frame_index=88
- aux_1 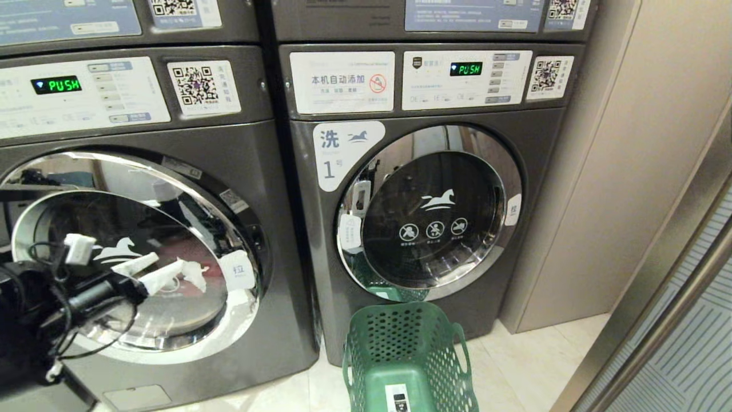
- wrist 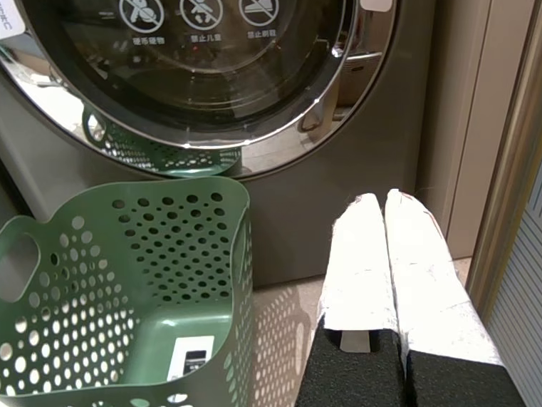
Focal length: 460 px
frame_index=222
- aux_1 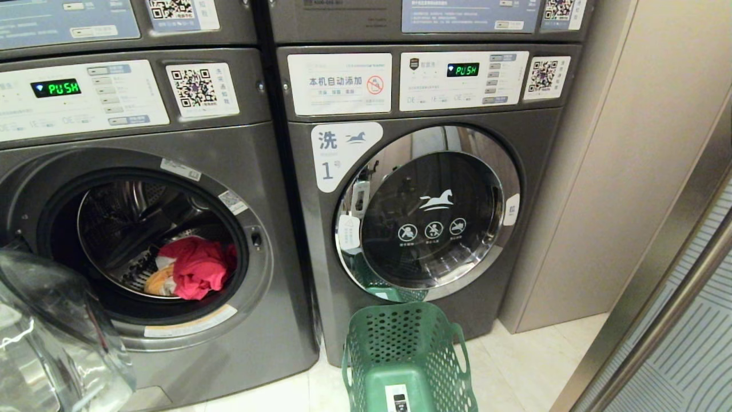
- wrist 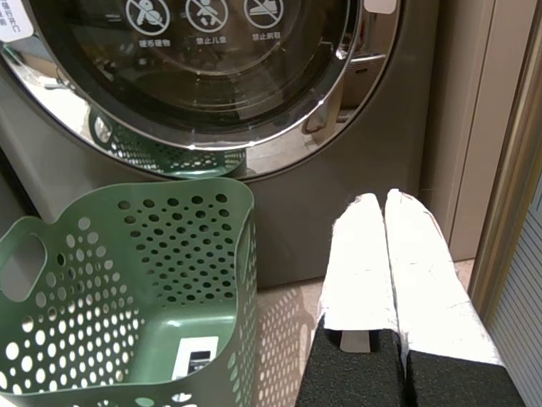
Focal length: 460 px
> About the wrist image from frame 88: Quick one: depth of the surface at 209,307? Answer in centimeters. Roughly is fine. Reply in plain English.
The scene depth at the surface at 209,307 is 92 cm.
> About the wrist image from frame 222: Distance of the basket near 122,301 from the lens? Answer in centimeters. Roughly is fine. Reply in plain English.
The image puts the basket near 122,301 at a depth of 85 cm.
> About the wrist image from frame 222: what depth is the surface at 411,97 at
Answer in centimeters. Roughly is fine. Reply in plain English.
The camera is separated from the surface at 411,97 by 74 cm.
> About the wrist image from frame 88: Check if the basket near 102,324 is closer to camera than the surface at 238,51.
Nope
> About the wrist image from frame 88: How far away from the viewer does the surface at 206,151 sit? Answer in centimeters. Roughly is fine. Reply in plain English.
Relative to the camera, the surface at 206,151 sits at a depth of 73 cm.
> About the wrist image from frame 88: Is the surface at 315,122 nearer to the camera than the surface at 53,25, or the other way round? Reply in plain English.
From the camera's viewpoint, the closer of the surface at 53,25 and the surface at 315,122 is the surface at 53,25.
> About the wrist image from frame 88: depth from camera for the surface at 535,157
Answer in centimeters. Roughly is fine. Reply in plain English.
The camera is separated from the surface at 535,157 by 32 cm.
